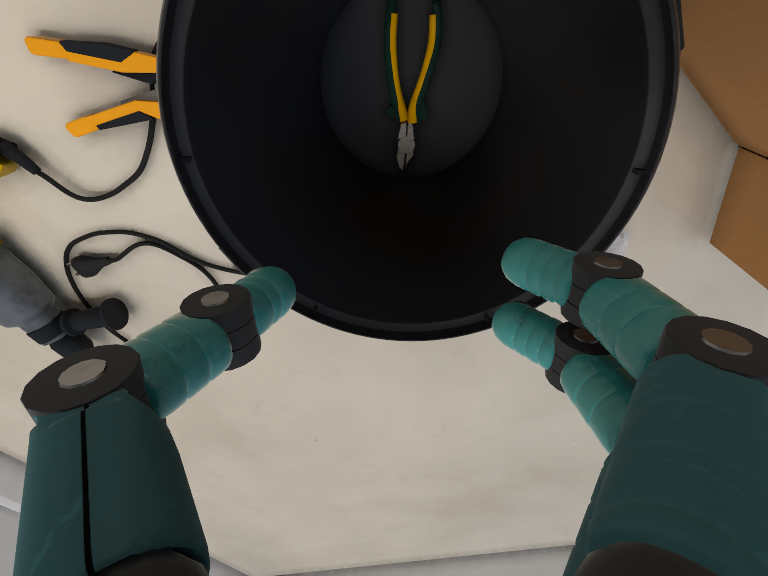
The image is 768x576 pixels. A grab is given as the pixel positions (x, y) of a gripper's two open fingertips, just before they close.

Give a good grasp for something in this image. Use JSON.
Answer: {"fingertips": [[96, 303], [135, 319]]}

